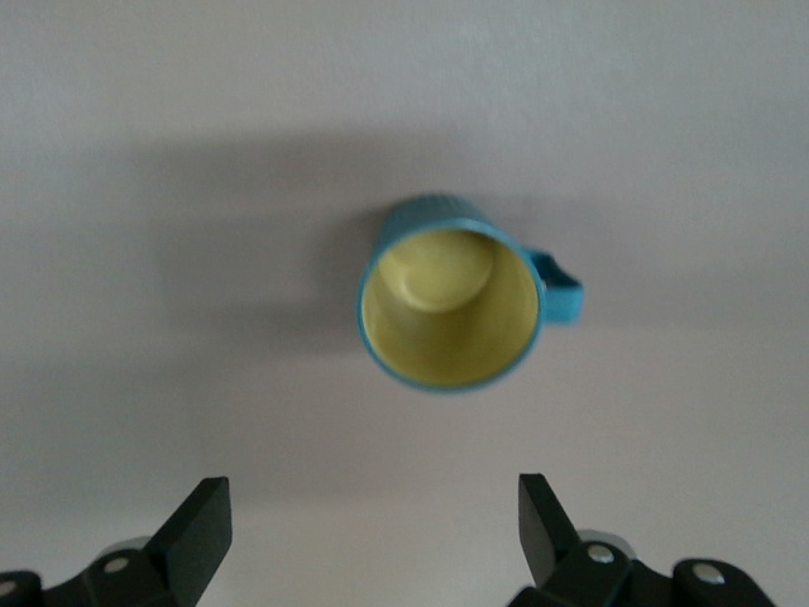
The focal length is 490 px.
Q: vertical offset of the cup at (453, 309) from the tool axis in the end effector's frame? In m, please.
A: 0.040 metres up
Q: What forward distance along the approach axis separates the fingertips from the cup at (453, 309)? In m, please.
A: 0.152 metres
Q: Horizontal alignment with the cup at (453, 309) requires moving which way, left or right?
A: right
